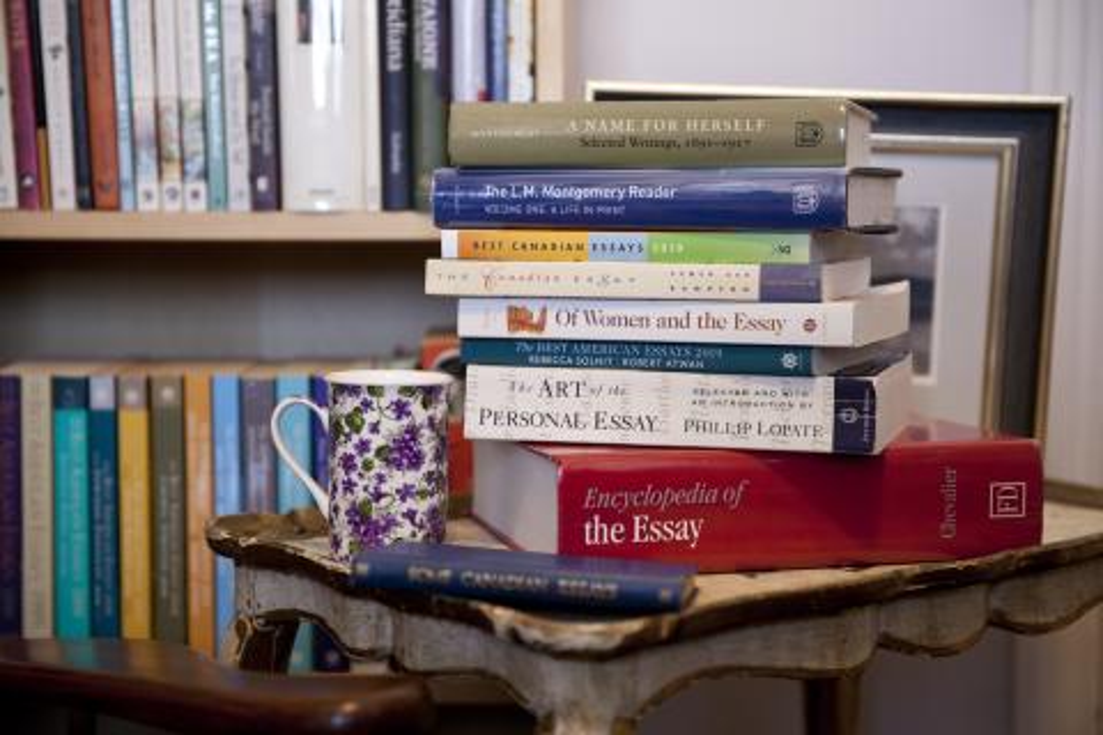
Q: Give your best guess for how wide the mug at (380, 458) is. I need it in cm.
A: Approximately 9.5 centimetres.
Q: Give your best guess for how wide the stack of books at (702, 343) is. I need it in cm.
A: Approximately 29.5 centimetres.
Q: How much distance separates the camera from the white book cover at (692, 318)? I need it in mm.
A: Approximately 1154 millimetres.
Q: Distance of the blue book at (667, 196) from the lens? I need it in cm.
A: Approximately 115.0 centimetres.
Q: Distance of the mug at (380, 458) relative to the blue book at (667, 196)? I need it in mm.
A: Approximately 210 millimetres.
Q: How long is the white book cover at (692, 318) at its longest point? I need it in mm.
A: Approximately 243 millimetres.
